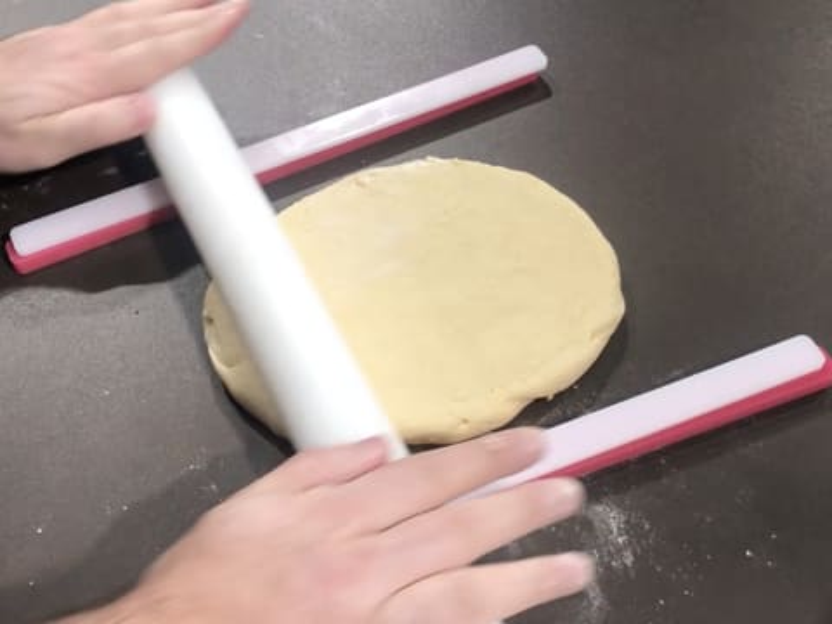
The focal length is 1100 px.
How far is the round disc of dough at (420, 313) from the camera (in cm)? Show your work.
Endpoints: (201, 308), (626, 305)
Actual size: about 33.6 cm
Size in pixels = sqrt((626 - 201)^2 + (308 - 305)^2) = 425 px
Distance from the camera = focal length * actual size / size in pixels = 1100 * 33.6 / 425 = 87.0 cm
